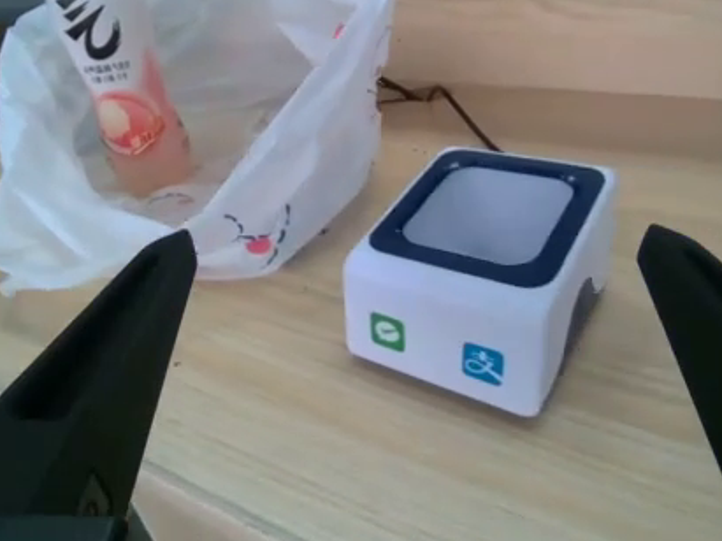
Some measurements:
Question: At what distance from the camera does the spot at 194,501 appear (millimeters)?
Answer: I'd say 246 millimeters.

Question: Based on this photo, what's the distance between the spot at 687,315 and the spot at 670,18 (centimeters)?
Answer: roughly 50.3 centimeters

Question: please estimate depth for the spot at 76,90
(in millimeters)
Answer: The camera is 491 millimeters from the spot at 76,90.

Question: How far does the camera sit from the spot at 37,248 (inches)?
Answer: 13.9 inches from the camera.

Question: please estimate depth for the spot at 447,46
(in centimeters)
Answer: Roughly 60.7 centimeters.

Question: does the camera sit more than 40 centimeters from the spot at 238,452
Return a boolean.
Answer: false

